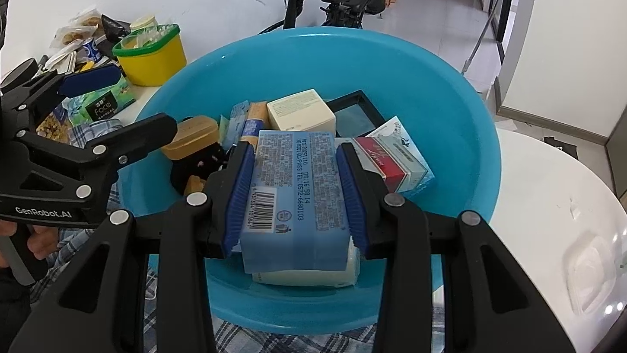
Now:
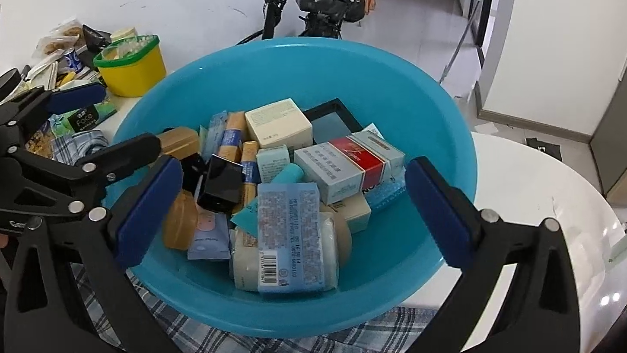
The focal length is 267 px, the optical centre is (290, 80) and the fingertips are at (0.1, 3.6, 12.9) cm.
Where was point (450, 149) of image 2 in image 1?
[475, 144]
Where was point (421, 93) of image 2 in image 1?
[446, 86]
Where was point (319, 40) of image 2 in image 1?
[343, 30]
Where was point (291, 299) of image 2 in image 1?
[308, 294]
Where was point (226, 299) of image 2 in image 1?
[240, 293]
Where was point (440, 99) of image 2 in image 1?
[465, 93]
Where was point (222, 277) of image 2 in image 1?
[238, 270]
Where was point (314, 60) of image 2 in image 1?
[337, 51]
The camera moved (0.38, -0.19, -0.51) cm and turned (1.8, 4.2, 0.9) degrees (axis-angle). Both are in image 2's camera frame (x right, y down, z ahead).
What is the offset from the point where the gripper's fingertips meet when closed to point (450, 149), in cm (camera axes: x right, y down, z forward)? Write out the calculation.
Same point in image 1: (475, 144)
Lens distortion: too large to triangulate
Depth by eye ≈ 19.5 cm
Right of the camera ≈ 13.8 cm
Down from the camera ≈ 5.9 cm
Offset = (right, down, depth) − fingertips = (13.8, 5.9, 19.5) − (0.1, 3.6, 12.9) = (13.7, 2.3, 6.6) cm
Between the fingers? no
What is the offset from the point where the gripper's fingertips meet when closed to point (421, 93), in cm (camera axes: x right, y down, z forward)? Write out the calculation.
Same point in image 1: (446, 86)
Lens distortion: too large to triangulate
Depth by eye ≈ 26.1 cm
Right of the camera ≈ 14.0 cm
Down from the camera ≈ 1.3 cm
Offset = (right, down, depth) − fingertips = (14.0, 1.3, 26.1) − (0.1, 3.6, 12.9) = (13.9, -2.3, 13.2) cm
Between the fingers? no
